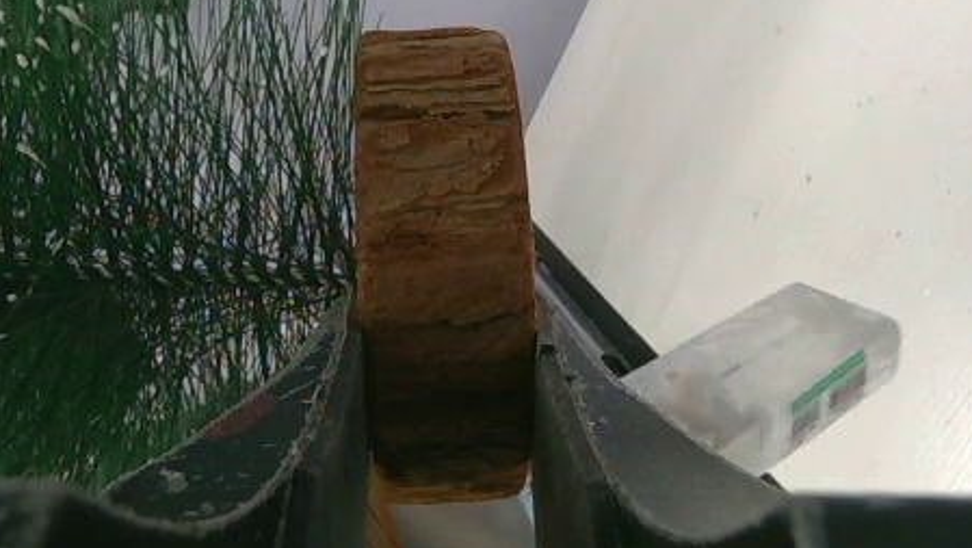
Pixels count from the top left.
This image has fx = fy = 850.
Any idea how wide the round wooden disc is? Tell me briefly.
Answer: Just about 26 mm.
what is distance of the round wooden disc to the camera
Tell me briefly.
Answer: Estimated at 125 mm.
